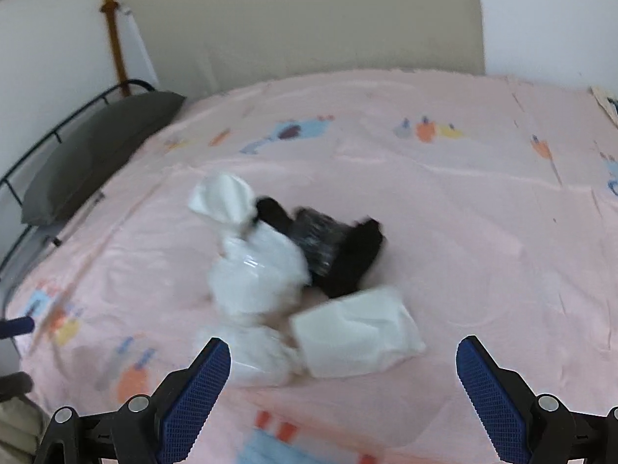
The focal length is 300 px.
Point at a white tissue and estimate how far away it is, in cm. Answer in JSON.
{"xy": [357, 332], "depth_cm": 18.8}
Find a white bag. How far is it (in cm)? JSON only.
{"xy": [257, 275], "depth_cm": 21.2}
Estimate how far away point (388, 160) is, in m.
0.377
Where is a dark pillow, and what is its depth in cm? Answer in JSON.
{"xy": [95, 147], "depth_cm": 53.3}
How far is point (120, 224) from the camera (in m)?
0.423
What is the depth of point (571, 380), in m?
0.163
